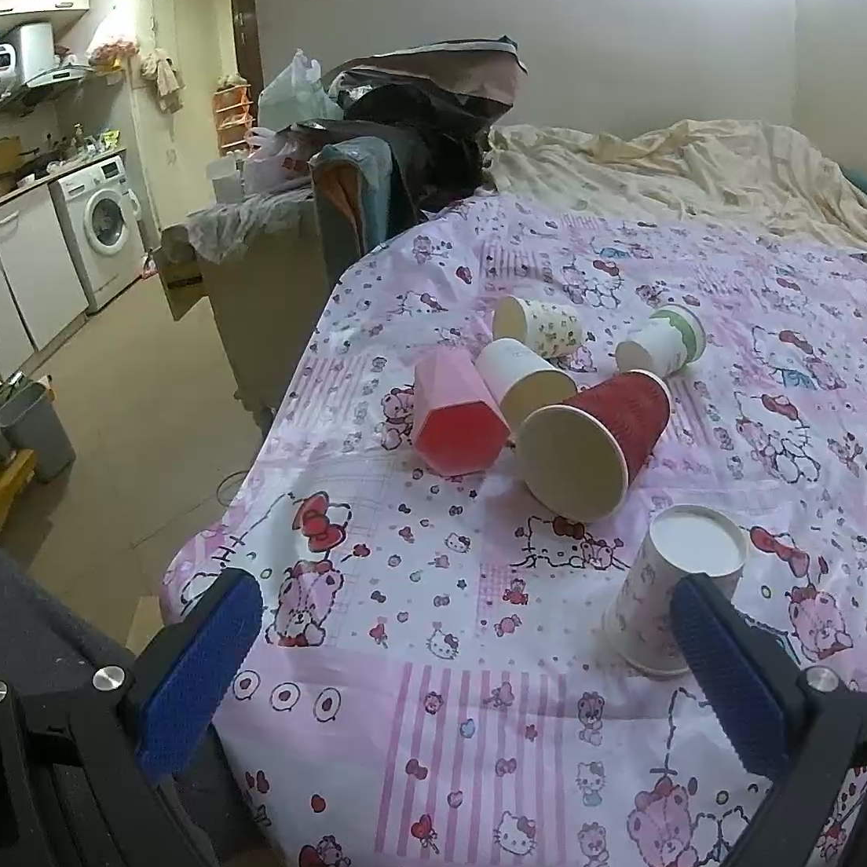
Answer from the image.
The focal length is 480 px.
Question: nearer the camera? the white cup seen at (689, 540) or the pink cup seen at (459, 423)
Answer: The white cup is closest.

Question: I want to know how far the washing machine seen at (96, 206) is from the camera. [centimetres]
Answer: It's about 190.5 cm away.

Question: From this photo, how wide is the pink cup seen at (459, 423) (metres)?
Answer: That'd be about 0.064 m.

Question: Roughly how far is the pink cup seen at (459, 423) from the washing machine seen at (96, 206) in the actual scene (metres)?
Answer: ~2.889 m

